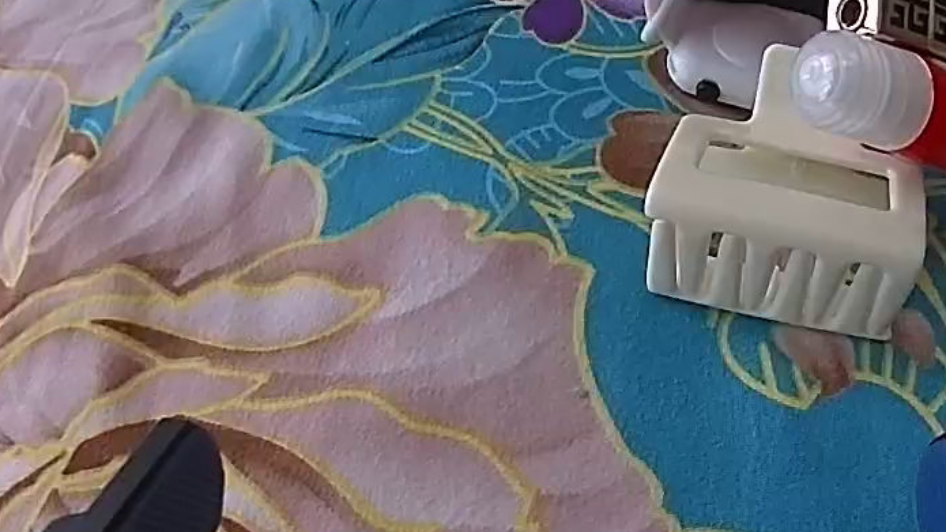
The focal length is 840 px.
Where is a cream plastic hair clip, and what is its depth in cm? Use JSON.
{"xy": [779, 221], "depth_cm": 14.2}
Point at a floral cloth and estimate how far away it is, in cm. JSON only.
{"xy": [226, 98], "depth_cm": 21.8}
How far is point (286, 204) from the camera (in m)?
0.193
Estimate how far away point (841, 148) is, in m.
0.149
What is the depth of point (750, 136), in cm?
15.3
